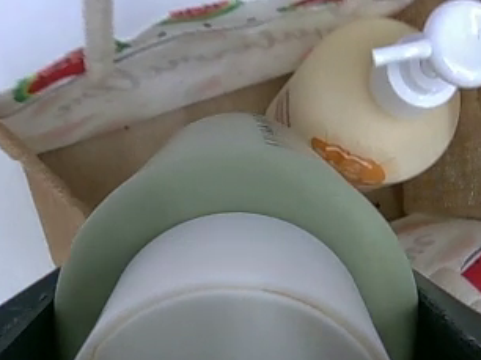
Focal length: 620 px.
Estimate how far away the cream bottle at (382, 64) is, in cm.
27.9
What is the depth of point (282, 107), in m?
0.308
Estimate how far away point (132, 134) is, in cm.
37.2
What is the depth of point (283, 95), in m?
0.306
